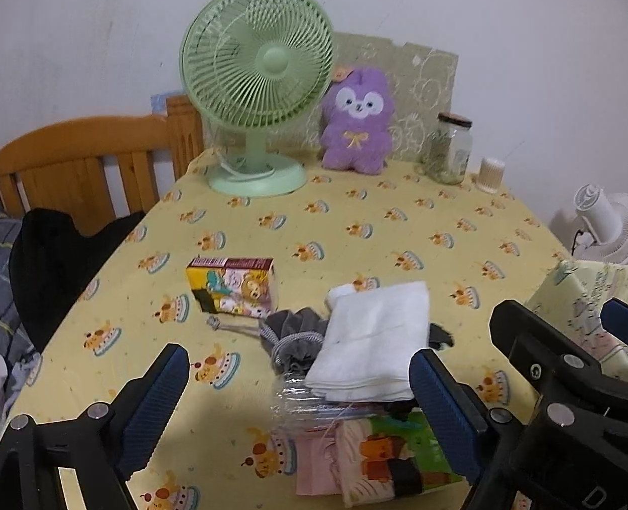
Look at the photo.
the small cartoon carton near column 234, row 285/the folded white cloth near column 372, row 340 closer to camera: The folded white cloth
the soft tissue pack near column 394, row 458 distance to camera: 0.14 m
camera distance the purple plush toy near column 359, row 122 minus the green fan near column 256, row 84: 0.20 m
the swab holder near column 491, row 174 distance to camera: 0.56 m
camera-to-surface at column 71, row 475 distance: 0.12 m
